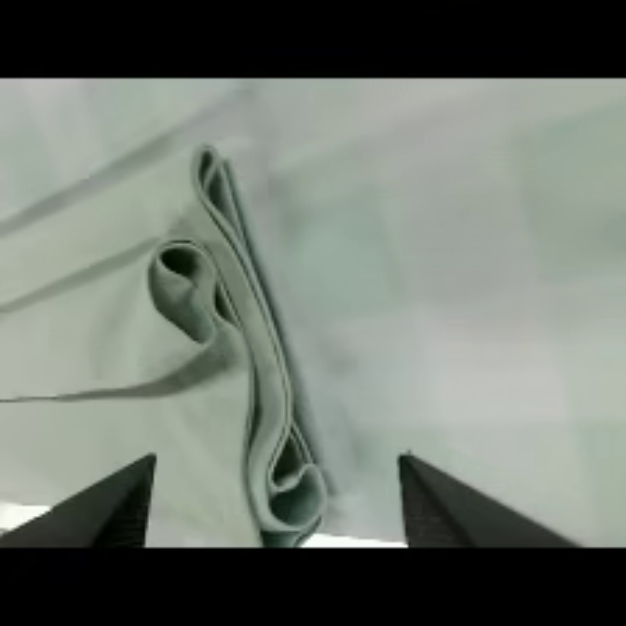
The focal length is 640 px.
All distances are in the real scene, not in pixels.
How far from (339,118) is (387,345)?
0.244ft

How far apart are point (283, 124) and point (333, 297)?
0.196 ft

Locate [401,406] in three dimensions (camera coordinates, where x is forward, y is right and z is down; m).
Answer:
(0.223, 0.045, 0.020)

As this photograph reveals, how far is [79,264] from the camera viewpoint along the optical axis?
0.311 meters

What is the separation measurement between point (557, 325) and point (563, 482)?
0.050 metres

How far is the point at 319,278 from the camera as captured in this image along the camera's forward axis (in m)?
0.223

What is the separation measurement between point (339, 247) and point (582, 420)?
9.0cm

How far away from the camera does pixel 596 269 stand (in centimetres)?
16.4

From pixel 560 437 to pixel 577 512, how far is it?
25mm

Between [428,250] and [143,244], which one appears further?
[143,244]

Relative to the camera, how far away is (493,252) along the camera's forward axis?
0.180 metres

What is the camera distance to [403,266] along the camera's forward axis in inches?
7.87

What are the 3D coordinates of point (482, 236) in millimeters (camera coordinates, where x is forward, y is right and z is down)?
(180, 59, -31)

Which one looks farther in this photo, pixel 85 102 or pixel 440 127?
pixel 85 102

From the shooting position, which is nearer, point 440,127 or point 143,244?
point 440,127

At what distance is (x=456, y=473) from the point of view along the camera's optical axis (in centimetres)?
21.8

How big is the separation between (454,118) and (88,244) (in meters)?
0.187

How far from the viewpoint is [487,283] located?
0.184 metres

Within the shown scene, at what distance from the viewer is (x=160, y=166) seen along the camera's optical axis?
9.84 inches

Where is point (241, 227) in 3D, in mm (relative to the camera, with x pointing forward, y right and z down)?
(238, -11, -45)

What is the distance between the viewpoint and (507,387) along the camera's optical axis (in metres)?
0.194
